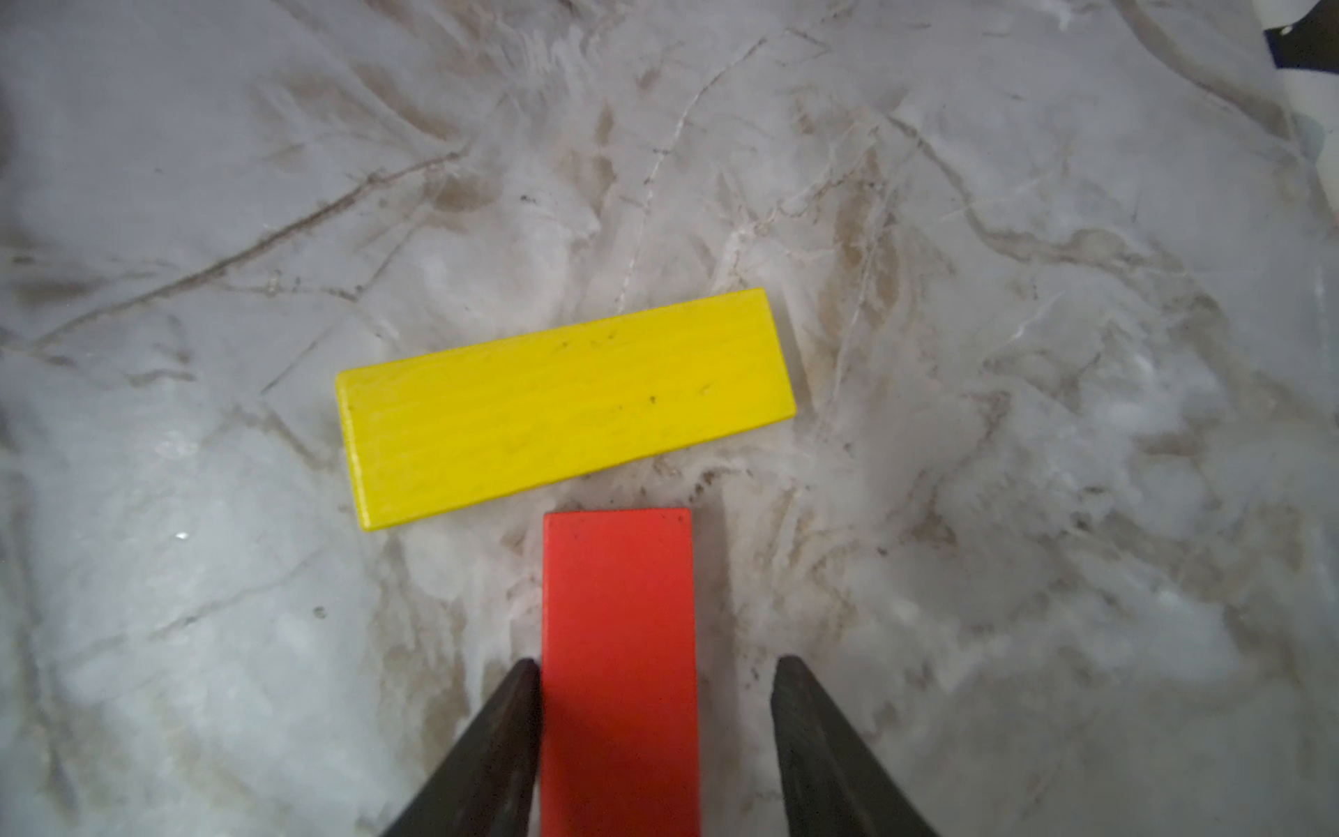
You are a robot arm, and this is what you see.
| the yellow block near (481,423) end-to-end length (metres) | 0.088 |
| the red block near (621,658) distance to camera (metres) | 0.087 |
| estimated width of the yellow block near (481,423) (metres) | 0.028 |
